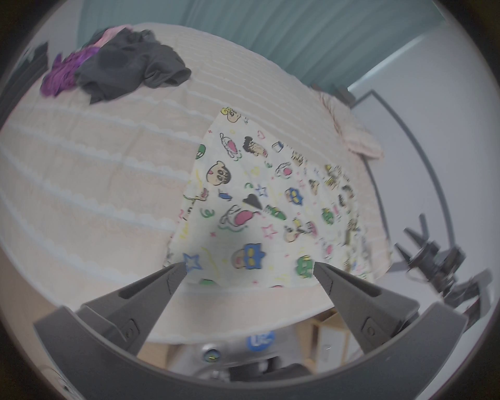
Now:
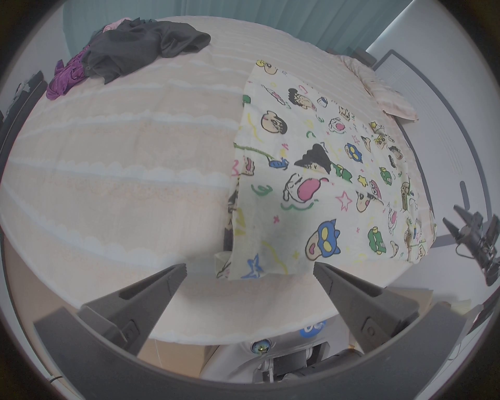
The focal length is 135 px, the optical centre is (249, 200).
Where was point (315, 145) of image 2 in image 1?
[250, 195]
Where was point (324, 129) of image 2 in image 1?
[270, 174]
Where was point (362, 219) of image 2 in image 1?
[288, 257]
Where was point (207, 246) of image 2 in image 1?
[155, 271]
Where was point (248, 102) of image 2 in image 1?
[202, 154]
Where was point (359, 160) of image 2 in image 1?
[299, 203]
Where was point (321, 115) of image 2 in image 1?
[271, 161]
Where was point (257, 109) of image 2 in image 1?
[206, 163]
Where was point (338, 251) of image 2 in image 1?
[259, 283]
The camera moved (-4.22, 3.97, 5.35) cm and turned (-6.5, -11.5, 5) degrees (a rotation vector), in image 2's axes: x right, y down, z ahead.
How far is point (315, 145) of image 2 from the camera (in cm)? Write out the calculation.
Match in image 1: (250, 195)
Lens distortion: too large to triangulate
Depth by eye ≈ 16.4 cm
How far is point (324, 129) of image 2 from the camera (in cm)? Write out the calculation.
Match in image 1: (270, 174)
Lens distortion: too large to triangulate
Depth by eye ≈ 20.1 cm
